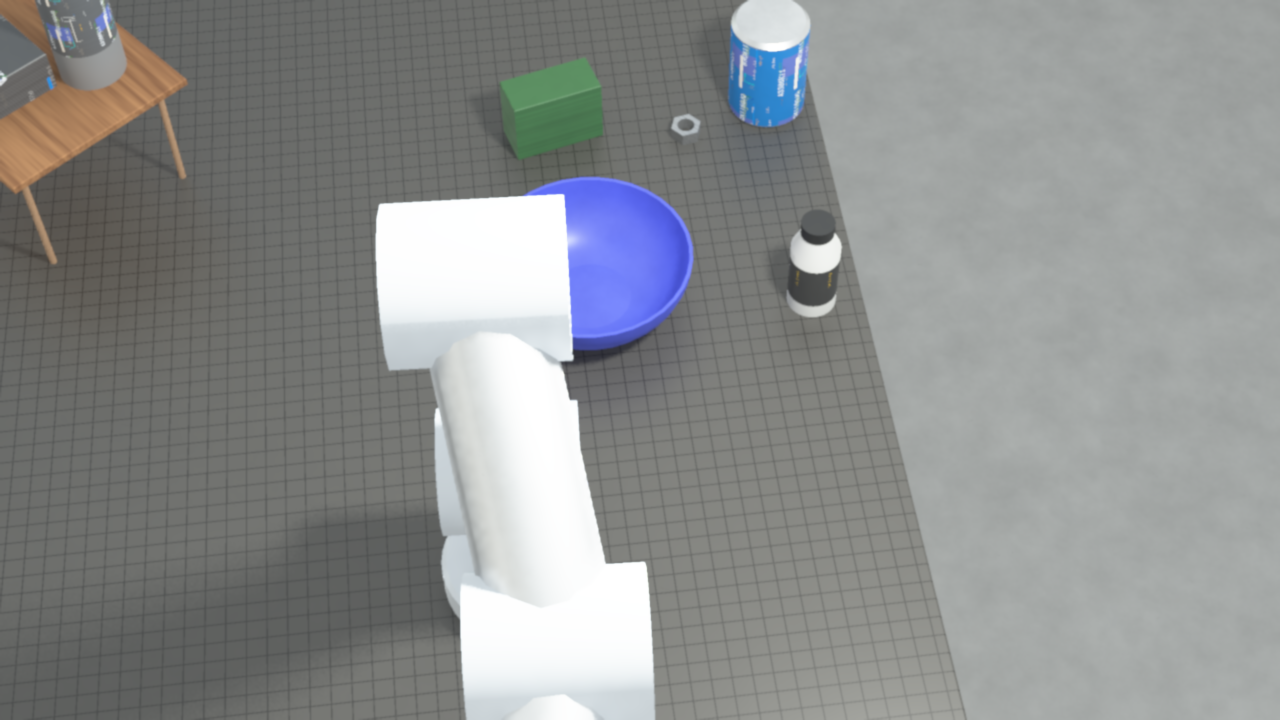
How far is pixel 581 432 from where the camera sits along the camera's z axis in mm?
1666

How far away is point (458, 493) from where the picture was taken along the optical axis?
1105mm

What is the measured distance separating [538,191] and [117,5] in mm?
551

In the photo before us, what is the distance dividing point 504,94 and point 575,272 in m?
0.19

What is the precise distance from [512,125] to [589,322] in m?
0.23

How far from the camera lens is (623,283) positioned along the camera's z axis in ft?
5.78

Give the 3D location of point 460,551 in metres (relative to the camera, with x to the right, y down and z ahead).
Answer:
(-0.144, 0.154, 1.554)

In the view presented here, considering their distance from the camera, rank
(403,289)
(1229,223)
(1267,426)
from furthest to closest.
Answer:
(1229,223)
(1267,426)
(403,289)

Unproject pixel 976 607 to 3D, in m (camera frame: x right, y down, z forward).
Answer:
(0.395, 0.290, 2.269)

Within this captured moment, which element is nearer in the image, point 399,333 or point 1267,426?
point 399,333

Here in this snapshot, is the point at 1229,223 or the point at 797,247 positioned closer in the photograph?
the point at 797,247

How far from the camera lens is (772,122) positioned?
1.87 m

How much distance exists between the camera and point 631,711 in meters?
1.08

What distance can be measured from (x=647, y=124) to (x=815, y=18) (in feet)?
3.47

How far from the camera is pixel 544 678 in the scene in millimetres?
1066

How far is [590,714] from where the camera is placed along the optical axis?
42.19 inches

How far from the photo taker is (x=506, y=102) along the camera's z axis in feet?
5.99

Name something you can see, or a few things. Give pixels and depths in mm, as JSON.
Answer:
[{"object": "can", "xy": [768, 61], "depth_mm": 1807}, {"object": "box", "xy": [551, 108], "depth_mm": 1821}]
